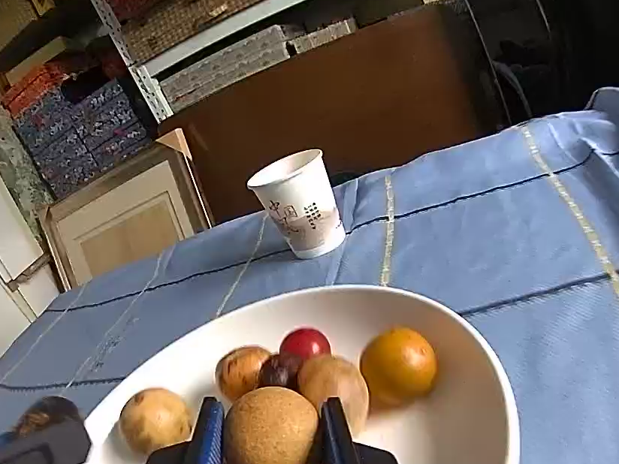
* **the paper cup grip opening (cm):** 6
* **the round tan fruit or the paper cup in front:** round tan fruit
